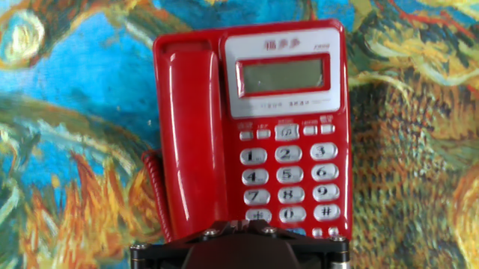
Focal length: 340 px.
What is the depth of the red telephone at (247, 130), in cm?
28.8
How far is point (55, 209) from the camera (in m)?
0.341
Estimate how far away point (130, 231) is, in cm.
33.7
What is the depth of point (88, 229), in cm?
33.9
